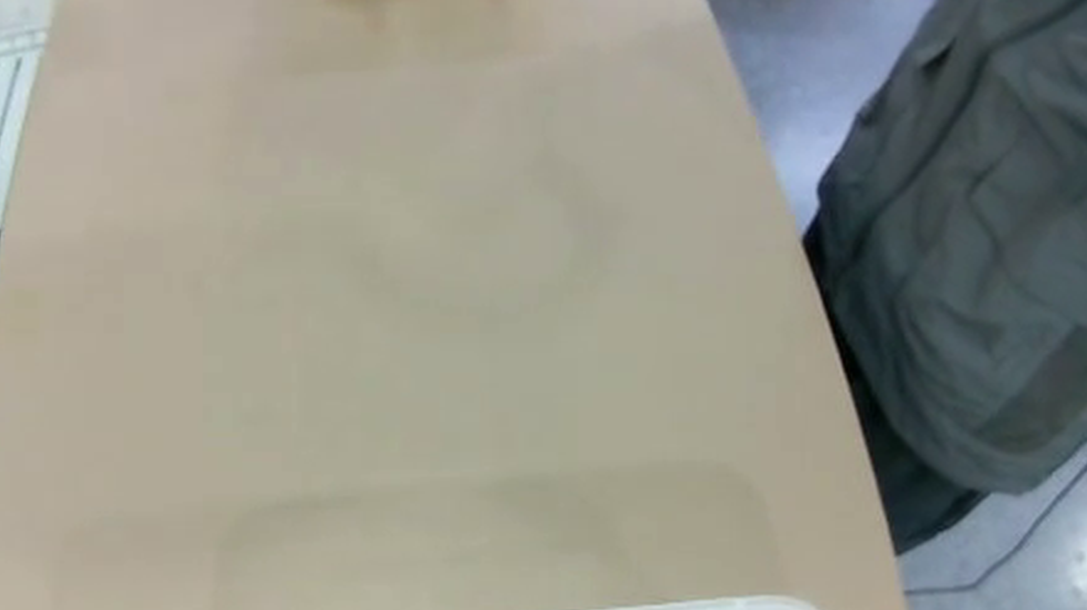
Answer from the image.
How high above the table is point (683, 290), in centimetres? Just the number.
0.0

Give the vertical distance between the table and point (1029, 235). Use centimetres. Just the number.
9.5

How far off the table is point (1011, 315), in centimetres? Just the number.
4.0

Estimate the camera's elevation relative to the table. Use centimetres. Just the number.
51.3

